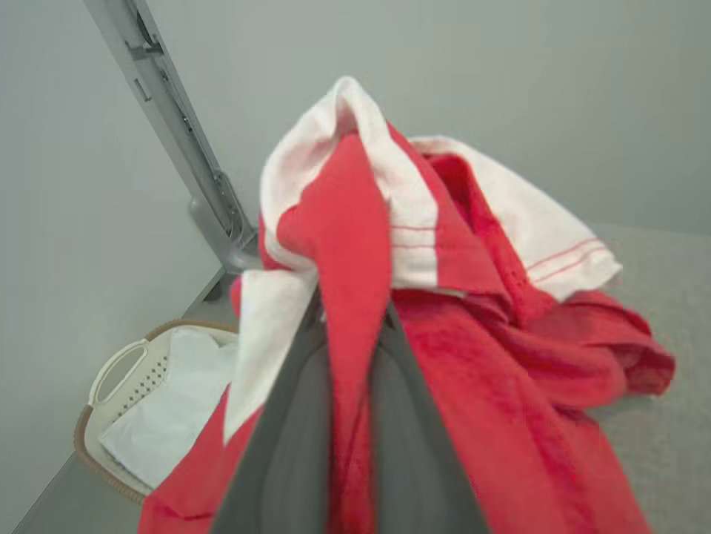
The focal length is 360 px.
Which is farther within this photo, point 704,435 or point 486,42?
point 486,42

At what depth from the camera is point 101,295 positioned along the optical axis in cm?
53.6

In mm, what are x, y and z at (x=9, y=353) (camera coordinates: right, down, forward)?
(-448, 113, 436)

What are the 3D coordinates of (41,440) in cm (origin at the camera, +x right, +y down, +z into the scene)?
(-44.9, 24.9, 48.6)

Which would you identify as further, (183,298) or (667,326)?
(183,298)

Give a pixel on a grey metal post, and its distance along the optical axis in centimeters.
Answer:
[176, 134], 61.8 centimeters

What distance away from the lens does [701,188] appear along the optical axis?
1.526 ft

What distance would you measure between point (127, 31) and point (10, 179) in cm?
28.7

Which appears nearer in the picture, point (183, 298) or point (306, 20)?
point (306, 20)

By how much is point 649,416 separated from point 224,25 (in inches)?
26.50

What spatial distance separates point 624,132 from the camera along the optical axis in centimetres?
45.6

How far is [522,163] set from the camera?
0.530 m

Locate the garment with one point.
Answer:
(472, 348)

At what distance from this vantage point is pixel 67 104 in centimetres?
45.9

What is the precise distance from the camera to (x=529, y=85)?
0.458 meters

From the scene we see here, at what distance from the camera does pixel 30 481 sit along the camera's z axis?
481 mm

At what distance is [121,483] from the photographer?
16.95 inches

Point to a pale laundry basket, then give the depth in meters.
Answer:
(119, 371), 0.564 meters

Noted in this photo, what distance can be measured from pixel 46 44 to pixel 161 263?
351 mm

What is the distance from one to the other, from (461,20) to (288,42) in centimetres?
24.9
